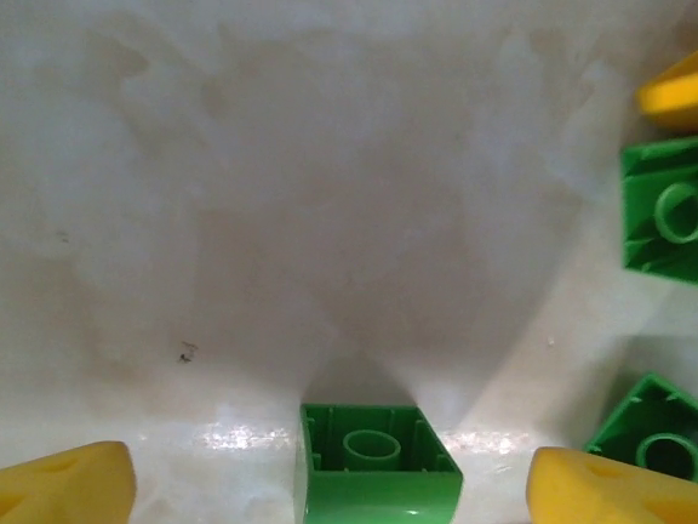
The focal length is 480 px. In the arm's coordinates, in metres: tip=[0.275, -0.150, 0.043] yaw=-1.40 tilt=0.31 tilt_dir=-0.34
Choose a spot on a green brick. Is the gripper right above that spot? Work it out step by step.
Green brick: pixel (372, 473)
Going straight down, the gripper lands at: (326, 456)
Error right in the picture ≈ 0.010 m
Error up in the picture ≈ -0.003 m
Picture right, in the arm's axes = (cos(yaw), sin(yaw)) = (cos(-1.40), sin(-1.40)) = (0.170, -0.985)
Picture up, in the arm's axes = (-sin(yaw), cos(yaw)) = (0.985, 0.170)
Move = error right · picture right + error up · picture up = 0.010 · (0.170, -0.985) + (-0.003) · (0.985, 0.170) = (-0.001, -0.010) m
Target = tip + move = (0.275, -0.150) + (-0.001, -0.010) = (0.274, -0.160) m
Length of the move = √((-0.001)² + (-0.010)²) = 0.010 m
Lined up (within 0.02 m)? 0.010 < 0.02, so yes
